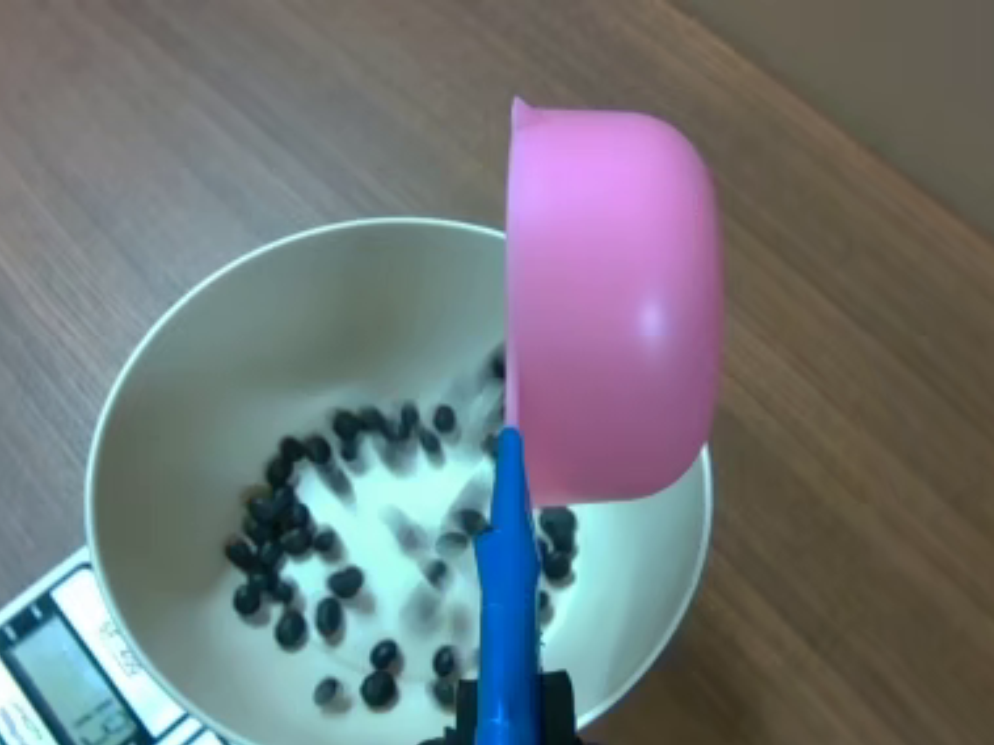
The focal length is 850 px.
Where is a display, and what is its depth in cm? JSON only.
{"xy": [48, 654], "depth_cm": 28.2}
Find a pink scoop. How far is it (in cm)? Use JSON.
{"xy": [615, 253], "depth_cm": 12.8}
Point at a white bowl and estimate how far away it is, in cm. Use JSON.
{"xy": [347, 318], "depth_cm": 28.5}
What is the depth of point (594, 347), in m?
0.131
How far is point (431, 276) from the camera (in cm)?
27.7
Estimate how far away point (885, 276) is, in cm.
40.5
